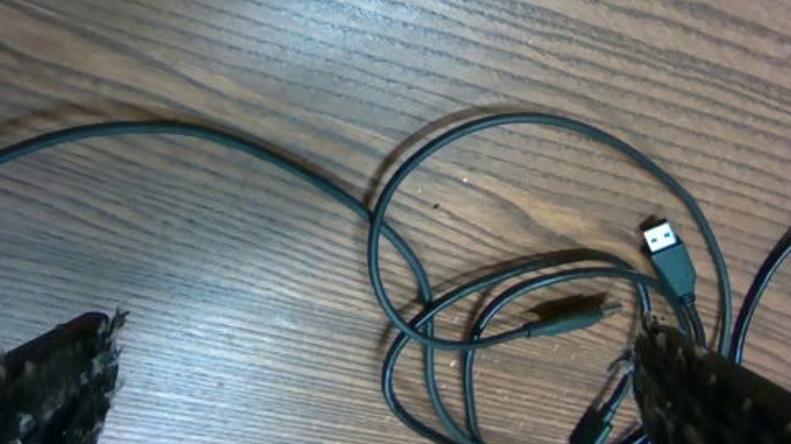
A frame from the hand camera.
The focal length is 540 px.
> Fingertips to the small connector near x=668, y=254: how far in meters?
0.204
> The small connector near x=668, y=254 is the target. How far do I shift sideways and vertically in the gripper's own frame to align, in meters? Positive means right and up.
(0.134, -0.077)
